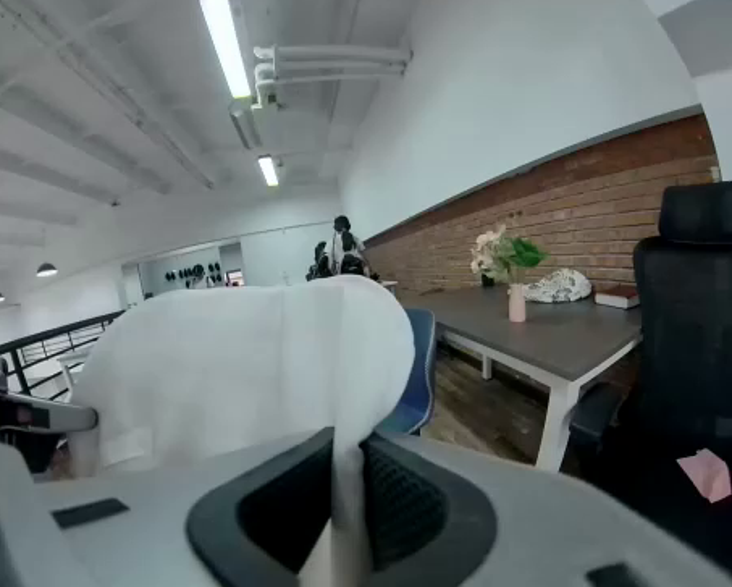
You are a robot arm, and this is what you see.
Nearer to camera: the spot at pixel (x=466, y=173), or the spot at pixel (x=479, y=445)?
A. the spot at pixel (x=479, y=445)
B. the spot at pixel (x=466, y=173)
A
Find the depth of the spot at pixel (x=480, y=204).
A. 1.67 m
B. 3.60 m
A
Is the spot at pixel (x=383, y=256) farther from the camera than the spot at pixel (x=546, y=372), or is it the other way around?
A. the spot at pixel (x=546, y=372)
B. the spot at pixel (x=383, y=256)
B
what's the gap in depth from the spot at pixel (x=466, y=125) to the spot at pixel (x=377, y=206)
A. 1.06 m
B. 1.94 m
B
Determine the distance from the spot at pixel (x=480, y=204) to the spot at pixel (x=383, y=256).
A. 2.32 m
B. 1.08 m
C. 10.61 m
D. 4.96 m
A
